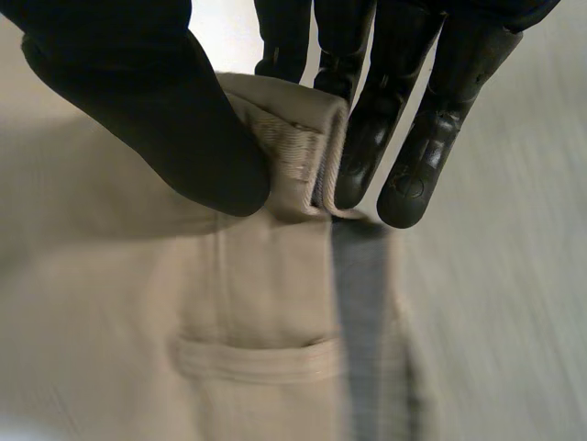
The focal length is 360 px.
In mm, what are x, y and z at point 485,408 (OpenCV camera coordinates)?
(289, 282, 529)

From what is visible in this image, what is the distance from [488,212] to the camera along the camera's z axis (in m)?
0.549

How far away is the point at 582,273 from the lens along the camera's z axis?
490mm

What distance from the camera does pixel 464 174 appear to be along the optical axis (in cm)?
57.0

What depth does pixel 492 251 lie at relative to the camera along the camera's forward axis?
54.3cm

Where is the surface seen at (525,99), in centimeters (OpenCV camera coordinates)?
(35.4, -17.7, 53.9)

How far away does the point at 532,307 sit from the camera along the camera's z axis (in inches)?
20.21

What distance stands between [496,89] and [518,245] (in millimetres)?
243

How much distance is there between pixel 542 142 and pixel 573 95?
0.249ft

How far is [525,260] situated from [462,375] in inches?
7.73

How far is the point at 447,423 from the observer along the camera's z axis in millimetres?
551

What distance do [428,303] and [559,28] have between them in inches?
17.86

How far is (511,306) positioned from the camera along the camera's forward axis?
20.68 inches

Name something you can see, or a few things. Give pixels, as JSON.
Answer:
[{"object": "ribbed waistband", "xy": [293, 138]}]

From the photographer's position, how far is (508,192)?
1.770ft
